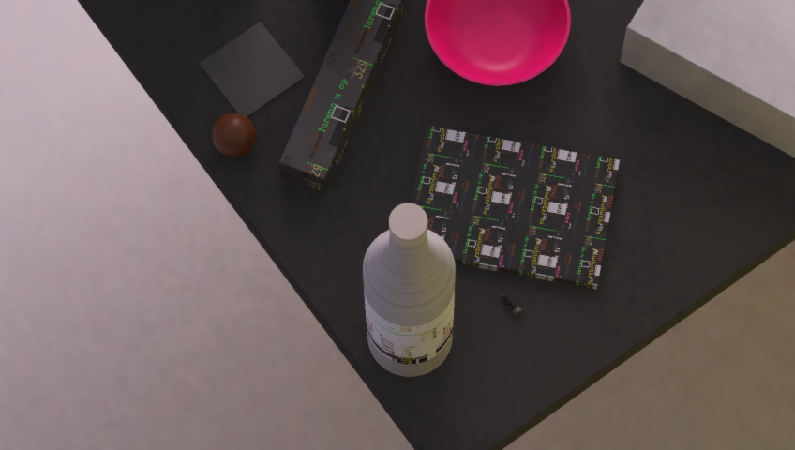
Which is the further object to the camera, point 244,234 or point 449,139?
point 244,234

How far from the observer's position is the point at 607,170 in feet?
6.994

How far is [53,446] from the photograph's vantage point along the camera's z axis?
268.6 cm

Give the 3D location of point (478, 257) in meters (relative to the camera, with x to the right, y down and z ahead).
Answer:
(0.073, 0.029, 2.105)

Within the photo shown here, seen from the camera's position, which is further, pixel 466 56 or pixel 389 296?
pixel 466 56

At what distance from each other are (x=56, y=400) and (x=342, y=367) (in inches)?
13.07

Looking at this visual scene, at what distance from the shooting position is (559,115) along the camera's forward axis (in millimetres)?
2163

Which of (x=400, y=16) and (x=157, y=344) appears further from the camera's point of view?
(x=157, y=344)

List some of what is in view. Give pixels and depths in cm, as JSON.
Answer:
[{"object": "tile", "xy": [251, 70], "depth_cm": 217.9}, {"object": "ball", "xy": [233, 134], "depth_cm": 211.8}]

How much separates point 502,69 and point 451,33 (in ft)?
0.193

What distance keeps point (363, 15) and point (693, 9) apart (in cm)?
30.1

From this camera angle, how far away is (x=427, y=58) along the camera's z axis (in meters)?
2.184

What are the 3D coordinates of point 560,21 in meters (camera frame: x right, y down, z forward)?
(0.150, -0.189, 2.167)

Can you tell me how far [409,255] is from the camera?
1840 millimetres

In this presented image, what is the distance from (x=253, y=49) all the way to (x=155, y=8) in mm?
103

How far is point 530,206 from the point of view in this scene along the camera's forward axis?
2121 millimetres

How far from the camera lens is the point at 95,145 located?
9.224 ft

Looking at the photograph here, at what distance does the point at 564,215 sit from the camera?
2.118 metres
